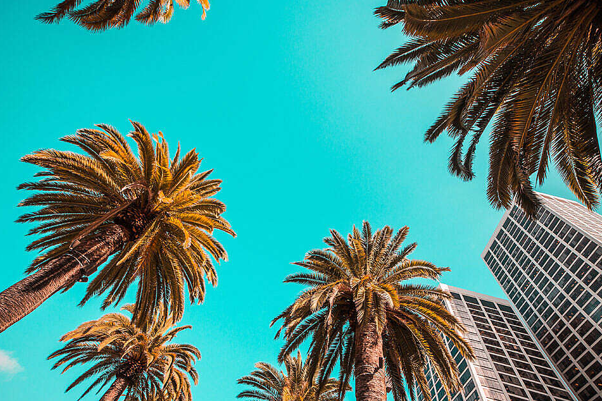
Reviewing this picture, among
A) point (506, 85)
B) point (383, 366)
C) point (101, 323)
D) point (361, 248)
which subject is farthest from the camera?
point (101, 323)

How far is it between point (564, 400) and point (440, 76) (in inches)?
3238

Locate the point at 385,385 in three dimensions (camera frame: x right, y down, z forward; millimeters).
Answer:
(2549, 5637, 9621)

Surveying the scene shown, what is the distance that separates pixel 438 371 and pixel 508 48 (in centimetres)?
1047

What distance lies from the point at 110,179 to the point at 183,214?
2.62 meters

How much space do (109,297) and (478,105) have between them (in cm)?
1511

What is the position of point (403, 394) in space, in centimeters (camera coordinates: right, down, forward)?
(387, 733, 1197)

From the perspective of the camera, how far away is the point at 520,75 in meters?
7.72

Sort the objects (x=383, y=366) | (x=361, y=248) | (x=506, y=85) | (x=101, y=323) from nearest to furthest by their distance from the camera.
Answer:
1. (x=506, y=85)
2. (x=383, y=366)
3. (x=361, y=248)
4. (x=101, y=323)

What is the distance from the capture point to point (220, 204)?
1314 centimetres

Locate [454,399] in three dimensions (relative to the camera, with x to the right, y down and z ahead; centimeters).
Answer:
(3174, 4133, 6573)

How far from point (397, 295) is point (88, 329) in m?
15.4

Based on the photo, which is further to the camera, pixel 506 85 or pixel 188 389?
pixel 188 389

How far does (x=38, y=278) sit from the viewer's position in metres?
8.36

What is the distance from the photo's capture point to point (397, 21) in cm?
745

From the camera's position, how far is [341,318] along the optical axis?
1221 centimetres

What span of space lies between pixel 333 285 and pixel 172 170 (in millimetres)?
7663

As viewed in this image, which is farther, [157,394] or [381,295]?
[157,394]

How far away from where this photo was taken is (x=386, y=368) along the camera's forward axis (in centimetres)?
1250

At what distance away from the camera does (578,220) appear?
7855cm

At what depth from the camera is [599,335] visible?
62.6m

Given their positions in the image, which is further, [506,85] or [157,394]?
[157,394]

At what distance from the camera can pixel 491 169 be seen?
29.4ft
